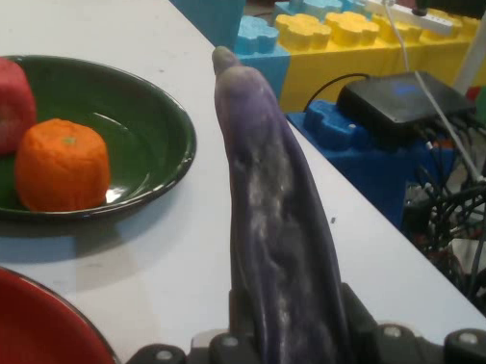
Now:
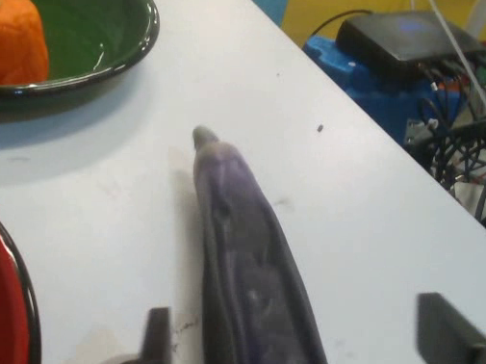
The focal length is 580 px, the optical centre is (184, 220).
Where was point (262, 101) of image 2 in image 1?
hidden
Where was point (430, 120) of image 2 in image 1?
[427, 184]
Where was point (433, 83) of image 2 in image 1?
[428, 142]
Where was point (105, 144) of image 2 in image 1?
[159, 247]
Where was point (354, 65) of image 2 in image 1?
[354, 127]
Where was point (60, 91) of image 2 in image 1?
[125, 209]
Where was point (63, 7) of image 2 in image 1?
[111, 120]
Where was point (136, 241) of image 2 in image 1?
[194, 334]
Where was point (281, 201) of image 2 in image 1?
hidden
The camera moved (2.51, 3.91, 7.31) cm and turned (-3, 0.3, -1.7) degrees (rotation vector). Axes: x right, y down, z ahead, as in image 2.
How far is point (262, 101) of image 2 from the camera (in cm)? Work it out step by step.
Match in image 1: hidden, so can't triangulate
Depth by eye ≈ 39.2 cm
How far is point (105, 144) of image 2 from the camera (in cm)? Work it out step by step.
Match in image 1: (159, 247)
Lens distortion: small
With the camera's turn undone = (159, 247) rotated by (3, -0.3, 1.7) degrees = (156, 216)
Shift in y = 216 - 144 = 72 px
Pixels from centre = 216 - 220 = -4 px
Depth = (focal length * move down - pixels from centre * move ahead) / shift = (580 * 3.91 - (-4) * 7.31) / 72 = (2267.8 - (-29.24)) / 72 = 2297.04 / 72 = 31.9 cm
